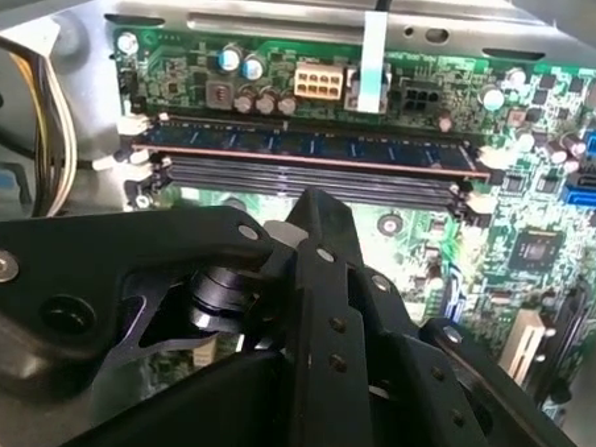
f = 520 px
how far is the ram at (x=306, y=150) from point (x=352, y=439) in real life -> They're about 15 centimeters apart.
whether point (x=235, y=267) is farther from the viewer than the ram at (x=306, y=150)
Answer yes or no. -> no
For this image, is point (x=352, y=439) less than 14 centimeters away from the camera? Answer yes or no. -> yes
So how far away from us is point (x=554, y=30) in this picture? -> It's roughly 21 centimeters from the lens.
